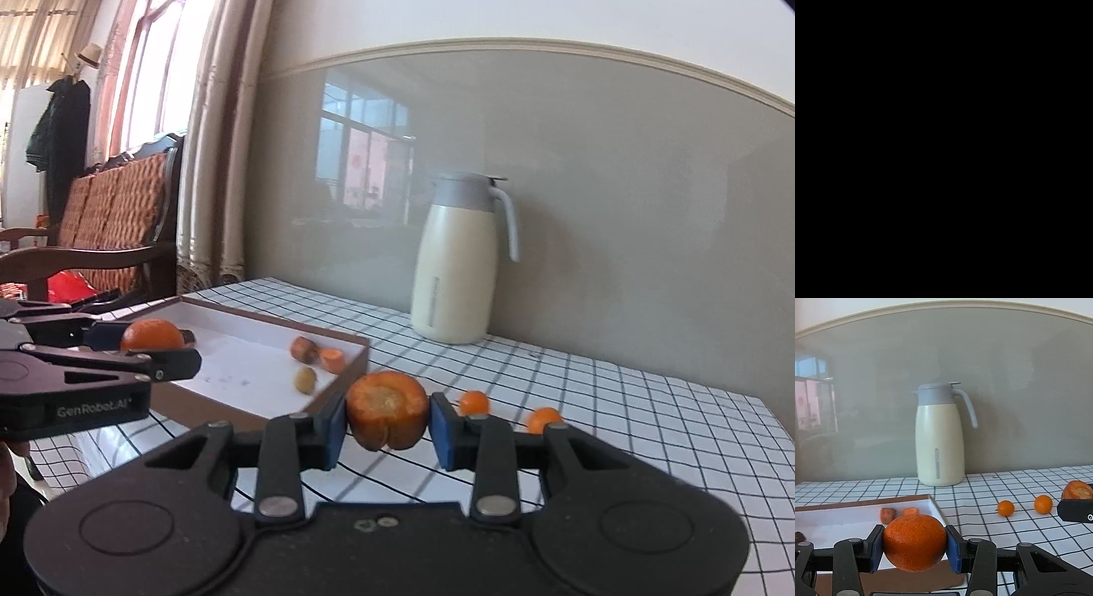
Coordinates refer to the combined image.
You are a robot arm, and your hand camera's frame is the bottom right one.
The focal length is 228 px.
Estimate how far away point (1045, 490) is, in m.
0.51
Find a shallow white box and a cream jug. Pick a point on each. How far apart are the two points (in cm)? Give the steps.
Shallow white box: pixel (851, 504), depth ≈ 42.9 cm
Cream jug: pixel (939, 442), depth ≈ 57.6 cm
Gap in the image plane ≈ 23.4 cm
Depth gap = 57.6 - 42.9 = 14.7 cm
Total distance = √(gap in the image plane² + depth gap²) = √(23.4² + 14.7²) = 27.6 cm
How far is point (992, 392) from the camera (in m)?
0.65
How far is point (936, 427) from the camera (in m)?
0.57
